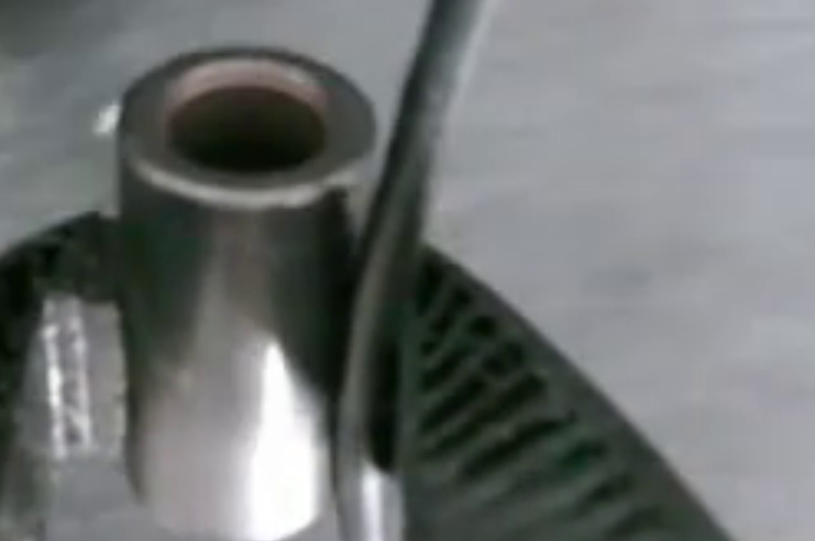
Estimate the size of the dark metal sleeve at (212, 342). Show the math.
Actual size ≈ 4.1 cm
Opposite edges: (190, 532), (249, 47)
Apparent size = sqrt((249 - 190)^2 + (532 - 47)^2) = 489 px
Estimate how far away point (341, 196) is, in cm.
10.8
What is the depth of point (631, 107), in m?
0.150
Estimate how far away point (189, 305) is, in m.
0.111
